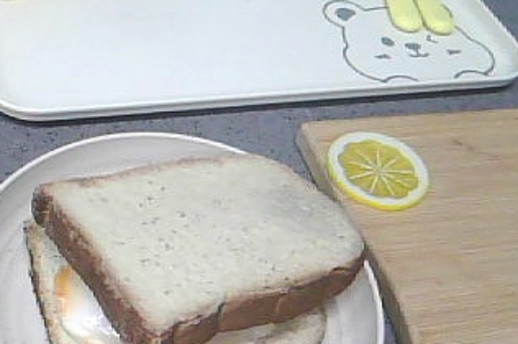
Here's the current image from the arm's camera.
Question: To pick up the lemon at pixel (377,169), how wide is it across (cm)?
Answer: 6.1

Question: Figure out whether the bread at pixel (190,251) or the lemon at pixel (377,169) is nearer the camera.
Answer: bread

